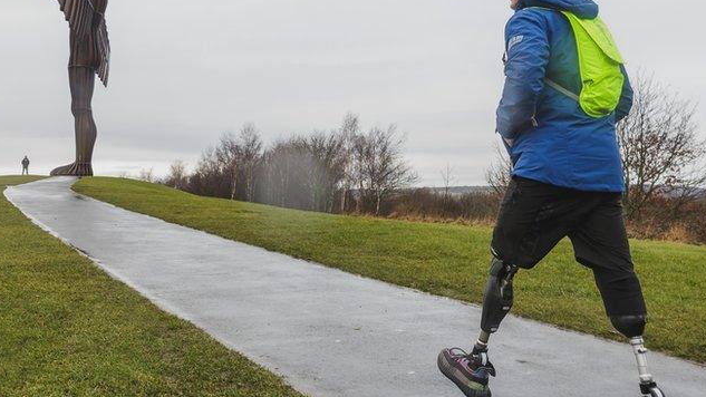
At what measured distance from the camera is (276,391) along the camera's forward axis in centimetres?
365

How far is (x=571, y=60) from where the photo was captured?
11.0 ft

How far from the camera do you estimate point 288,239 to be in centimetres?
1157

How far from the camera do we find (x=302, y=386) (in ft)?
12.8

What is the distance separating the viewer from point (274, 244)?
1071cm

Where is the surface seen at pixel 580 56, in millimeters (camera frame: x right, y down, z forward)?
(1172, -738, 3343)

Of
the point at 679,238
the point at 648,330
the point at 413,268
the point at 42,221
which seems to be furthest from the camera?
the point at 679,238

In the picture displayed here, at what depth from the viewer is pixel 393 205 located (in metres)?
73.8

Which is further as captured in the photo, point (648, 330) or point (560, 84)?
point (648, 330)

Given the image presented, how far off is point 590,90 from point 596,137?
245 millimetres

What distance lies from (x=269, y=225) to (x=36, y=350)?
981 cm

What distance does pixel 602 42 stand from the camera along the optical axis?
3.36m

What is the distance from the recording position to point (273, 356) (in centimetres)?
454

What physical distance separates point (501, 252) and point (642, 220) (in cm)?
3139

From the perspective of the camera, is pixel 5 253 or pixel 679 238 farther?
pixel 679 238

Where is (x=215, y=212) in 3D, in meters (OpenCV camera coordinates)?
(-3.80, 0.38, 17.47)

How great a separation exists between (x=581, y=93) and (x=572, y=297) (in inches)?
164

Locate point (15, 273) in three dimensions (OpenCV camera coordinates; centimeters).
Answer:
(-398, 89, 736)

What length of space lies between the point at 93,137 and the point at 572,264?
33604 millimetres

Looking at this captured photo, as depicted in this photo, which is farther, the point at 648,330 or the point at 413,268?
the point at 413,268

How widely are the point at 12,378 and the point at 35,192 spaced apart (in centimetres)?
2213

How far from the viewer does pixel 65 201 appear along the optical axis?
776 inches

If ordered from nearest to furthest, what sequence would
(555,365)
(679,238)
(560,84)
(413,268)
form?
(560,84), (555,365), (413,268), (679,238)
